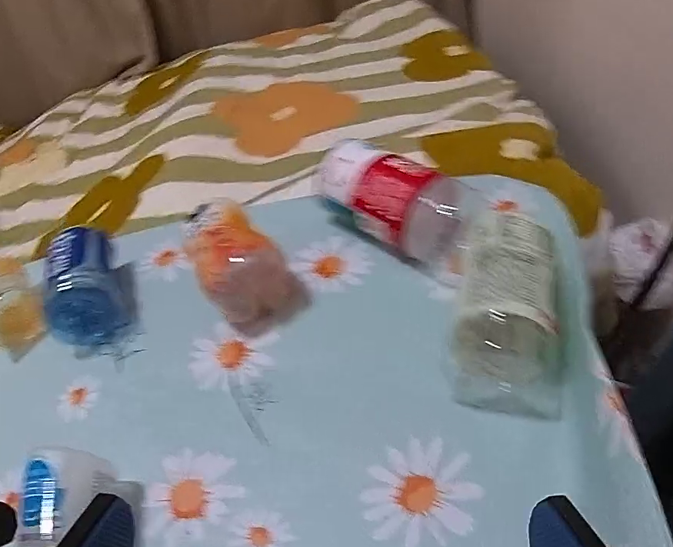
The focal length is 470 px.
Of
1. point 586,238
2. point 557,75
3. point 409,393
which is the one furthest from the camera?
point 557,75

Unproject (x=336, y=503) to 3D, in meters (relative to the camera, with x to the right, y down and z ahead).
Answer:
(0.000, 0.124, 0.235)

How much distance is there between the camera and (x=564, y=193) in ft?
1.613

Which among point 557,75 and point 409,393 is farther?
point 557,75

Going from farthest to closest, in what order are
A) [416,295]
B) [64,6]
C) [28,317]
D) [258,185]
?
[64,6] → [258,185] → [28,317] → [416,295]

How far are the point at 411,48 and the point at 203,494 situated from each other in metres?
1.059

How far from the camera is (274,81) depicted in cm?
102.5

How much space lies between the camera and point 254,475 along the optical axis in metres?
0.253

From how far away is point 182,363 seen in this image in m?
0.318

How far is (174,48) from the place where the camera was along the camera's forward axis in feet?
4.466

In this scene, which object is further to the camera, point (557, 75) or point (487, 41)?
point (487, 41)

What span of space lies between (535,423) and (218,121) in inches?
32.67

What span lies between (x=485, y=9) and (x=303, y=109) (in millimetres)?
736

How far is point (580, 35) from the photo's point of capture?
767mm

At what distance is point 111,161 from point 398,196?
0.871 meters

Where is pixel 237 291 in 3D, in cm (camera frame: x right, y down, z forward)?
(-6.4, 1.1, 30.2)

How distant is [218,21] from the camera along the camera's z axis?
1366 mm

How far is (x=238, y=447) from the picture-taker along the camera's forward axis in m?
0.268

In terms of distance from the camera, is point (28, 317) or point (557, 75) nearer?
point (28, 317)

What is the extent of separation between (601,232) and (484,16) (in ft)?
3.407

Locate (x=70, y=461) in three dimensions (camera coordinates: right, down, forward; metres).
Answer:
(-0.149, 0.098, 0.217)

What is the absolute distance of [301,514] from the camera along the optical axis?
234 millimetres

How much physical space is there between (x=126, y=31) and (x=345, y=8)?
709 mm
